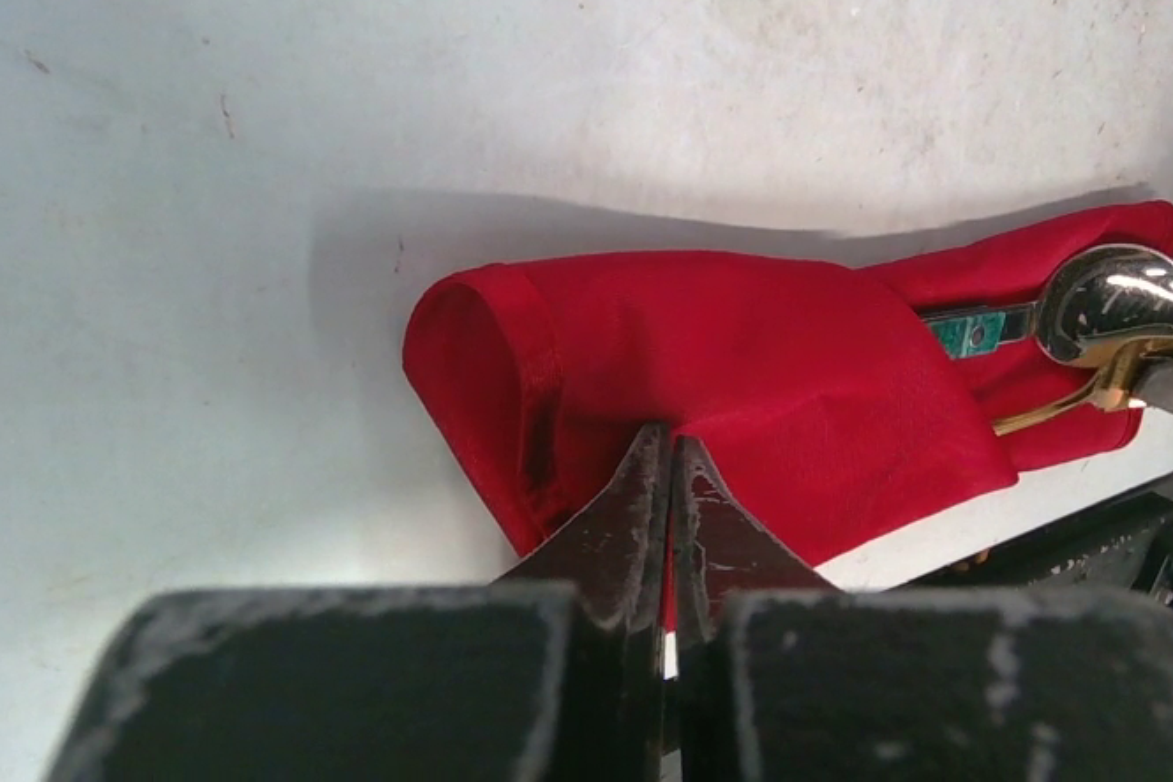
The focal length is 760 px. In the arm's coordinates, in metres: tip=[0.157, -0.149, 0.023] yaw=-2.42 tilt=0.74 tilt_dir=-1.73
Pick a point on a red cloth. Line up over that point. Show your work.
Red cloth: at (773, 353)
Spot straight below the gripper: (623, 413)
Gap right in the picture ~ 0.022 m
Gap up in the picture ~ 0.016 m
Picture right, in the arm's axes = (cos(yaw), sin(yaw)) = (cos(-2.42), sin(-2.42)) = (-0.751, -0.661)
Picture up, in the arm's axes = (-sin(yaw), cos(yaw)) = (0.661, -0.751)
Move = gap right * picture right + gap up * picture up = 0.022 * (-0.751, -0.661) + 0.016 * (0.661, -0.751) = (-0.006, -0.027) m
New position = tip + move = (0.157, -0.149) + (-0.006, -0.027) = (0.151, -0.176) m
Distance to move = sqrt((-0.006)**2 + (-0.027)**2) = 0.028 m
Lined up before moving (within 0.02 m)? 0.028 >= 0.02, so no
